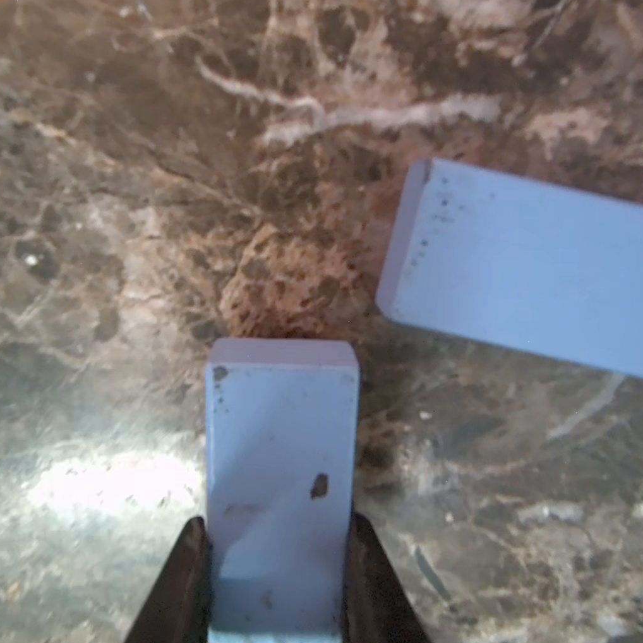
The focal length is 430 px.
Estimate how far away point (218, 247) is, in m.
0.092
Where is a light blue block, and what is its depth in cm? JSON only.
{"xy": [282, 388], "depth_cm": 7.8}
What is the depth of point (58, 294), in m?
0.096
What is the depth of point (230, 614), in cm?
8.6
